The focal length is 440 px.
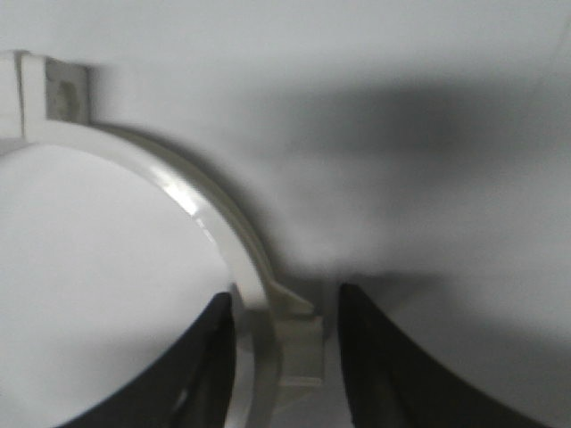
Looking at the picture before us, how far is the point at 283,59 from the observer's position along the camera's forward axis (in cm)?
11.7

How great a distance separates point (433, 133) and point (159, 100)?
74mm

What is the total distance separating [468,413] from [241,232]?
62 mm

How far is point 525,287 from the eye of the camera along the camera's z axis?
120mm

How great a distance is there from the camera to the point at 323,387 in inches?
4.94

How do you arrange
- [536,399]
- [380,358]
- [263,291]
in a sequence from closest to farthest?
[380,358], [263,291], [536,399]

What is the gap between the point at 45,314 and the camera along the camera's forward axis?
130 mm

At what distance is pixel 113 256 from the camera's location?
0.126 metres

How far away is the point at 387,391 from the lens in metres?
0.072

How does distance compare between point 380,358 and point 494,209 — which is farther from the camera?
point 494,209

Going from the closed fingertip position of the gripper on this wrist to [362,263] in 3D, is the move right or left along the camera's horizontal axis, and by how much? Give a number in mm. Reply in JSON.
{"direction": "right", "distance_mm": 19}

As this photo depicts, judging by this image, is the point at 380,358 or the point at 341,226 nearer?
the point at 380,358

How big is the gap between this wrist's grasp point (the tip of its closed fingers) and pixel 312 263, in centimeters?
1.7

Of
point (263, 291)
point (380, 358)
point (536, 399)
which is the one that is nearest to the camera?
point (380, 358)

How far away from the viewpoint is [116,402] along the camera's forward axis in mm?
68

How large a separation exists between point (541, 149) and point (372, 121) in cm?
4.4

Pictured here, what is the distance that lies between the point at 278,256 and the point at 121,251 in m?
0.045

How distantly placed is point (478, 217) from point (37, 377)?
135 millimetres

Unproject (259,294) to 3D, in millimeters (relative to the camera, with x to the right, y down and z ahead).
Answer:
(-5, 21, 102)

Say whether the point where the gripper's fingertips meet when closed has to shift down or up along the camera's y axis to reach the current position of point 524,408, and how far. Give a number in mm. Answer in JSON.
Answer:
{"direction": "down", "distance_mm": 25}

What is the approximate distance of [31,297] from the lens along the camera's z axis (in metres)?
0.129

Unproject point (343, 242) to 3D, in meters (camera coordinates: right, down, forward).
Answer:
(0.017, 0.011, 0.121)

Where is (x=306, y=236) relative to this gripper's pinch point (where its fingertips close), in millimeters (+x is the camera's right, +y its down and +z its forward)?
(4, -23, 5)

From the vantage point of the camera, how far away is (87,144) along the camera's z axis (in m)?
0.104

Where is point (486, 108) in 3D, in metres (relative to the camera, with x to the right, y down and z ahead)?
(0.053, -0.025, 0.115)

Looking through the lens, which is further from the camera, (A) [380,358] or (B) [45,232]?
(B) [45,232]
